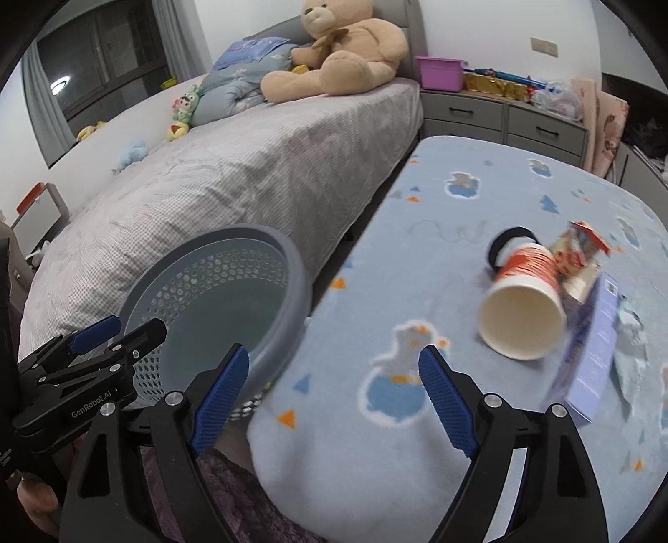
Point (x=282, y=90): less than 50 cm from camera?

Nope

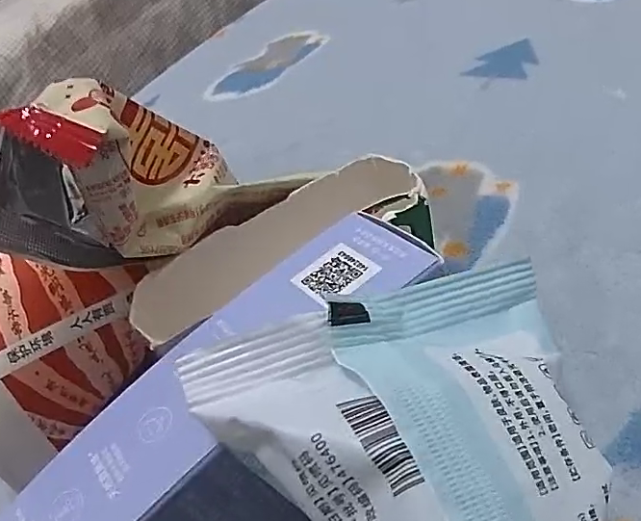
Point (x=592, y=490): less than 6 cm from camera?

Nope

